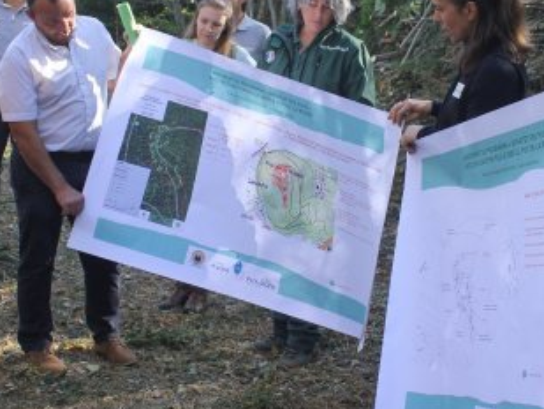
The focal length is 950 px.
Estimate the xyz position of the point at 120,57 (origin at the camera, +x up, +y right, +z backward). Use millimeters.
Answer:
(749, -768, -4881)

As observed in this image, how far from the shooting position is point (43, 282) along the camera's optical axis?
193 inches

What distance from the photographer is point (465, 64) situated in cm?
364

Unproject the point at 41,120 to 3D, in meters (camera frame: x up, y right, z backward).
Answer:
(0.41, -1.11, -4.67)

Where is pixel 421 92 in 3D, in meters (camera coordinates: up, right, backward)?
(1.02, 1.37, -8.63)

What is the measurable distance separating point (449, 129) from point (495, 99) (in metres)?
0.22

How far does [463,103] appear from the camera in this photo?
11.8ft

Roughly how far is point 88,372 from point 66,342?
0.49 m

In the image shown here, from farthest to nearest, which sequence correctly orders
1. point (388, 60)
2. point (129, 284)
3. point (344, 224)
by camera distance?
point (388, 60) → point (129, 284) → point (344, 224)

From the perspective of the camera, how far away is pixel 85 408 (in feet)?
15.2

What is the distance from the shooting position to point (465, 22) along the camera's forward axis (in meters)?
3.60

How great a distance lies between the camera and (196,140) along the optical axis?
4177 mm

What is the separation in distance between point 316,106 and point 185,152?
60 cm

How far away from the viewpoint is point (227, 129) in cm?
418

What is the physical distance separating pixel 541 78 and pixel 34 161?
4.34 metres

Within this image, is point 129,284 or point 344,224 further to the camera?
point 129,284

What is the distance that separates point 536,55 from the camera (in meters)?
7.50

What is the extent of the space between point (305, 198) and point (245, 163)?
0.31 metres

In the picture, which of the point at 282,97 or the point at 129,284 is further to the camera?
the point at 129,284

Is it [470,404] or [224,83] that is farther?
[224,83]

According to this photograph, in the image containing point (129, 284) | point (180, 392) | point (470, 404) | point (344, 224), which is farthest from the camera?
point (129, 284)

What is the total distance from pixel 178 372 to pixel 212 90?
170cm

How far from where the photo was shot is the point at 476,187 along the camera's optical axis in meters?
3.32
